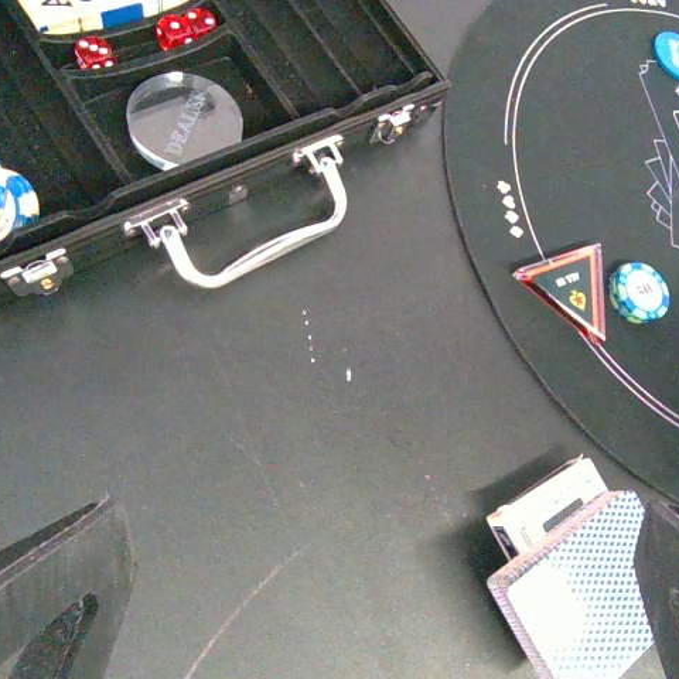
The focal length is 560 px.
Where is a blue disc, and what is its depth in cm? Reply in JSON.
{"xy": [678, 54], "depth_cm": 46.5}
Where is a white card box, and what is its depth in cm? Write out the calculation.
Position in the image: (538, 511)
Edge pixels: (497, 540), (598, 472)
Span in the image = sqrt((598 - 497)^2 + (540 - 472)^2) = 122 px
Actual span: about 6.8 cm
Depth = focal length * actual span / span in the image = 560 * 6.8 / 122 = 31.2 cm
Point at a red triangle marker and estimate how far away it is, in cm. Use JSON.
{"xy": [567, 283], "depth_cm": 35.2}
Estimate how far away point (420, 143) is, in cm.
36.1
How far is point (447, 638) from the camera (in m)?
0.270
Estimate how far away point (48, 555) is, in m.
0.075
